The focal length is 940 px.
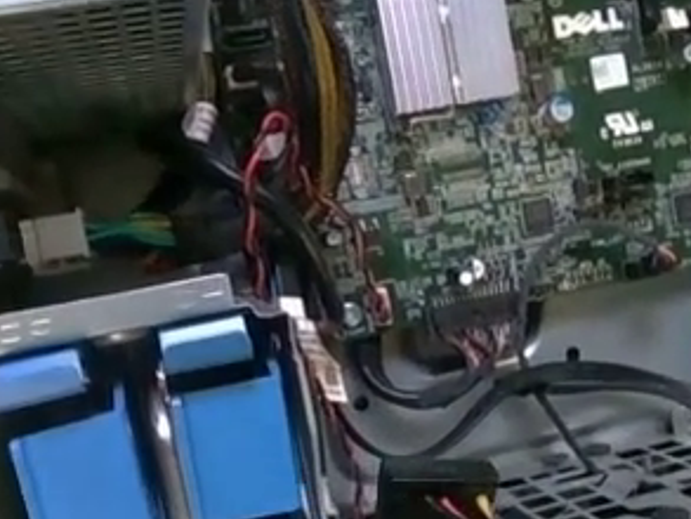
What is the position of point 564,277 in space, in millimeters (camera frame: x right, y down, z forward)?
(78, 7, 334)

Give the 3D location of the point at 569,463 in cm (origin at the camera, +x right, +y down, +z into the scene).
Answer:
(8.0, 7.3, 32.9)

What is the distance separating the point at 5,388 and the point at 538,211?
21.5cm

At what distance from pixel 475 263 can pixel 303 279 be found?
0.262ft

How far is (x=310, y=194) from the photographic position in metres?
0.256

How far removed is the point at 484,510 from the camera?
0.197m

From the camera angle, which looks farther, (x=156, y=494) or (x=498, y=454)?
(x=498, y=454)

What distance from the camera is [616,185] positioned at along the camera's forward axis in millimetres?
334

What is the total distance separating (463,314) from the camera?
1.056ft

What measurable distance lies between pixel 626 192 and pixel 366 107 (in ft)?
0.327

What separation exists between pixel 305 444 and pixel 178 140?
147 mm

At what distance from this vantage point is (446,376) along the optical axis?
32.8 centimetres

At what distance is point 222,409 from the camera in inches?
6.89

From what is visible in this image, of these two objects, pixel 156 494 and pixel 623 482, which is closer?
pixel 156 494

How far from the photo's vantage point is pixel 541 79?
329 millimetres

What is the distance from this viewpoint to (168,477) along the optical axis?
0.179 metres

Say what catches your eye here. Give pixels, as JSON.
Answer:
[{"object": "black cable plug", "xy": [437, 506]}]

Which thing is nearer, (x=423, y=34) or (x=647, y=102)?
(x=423, y=34)
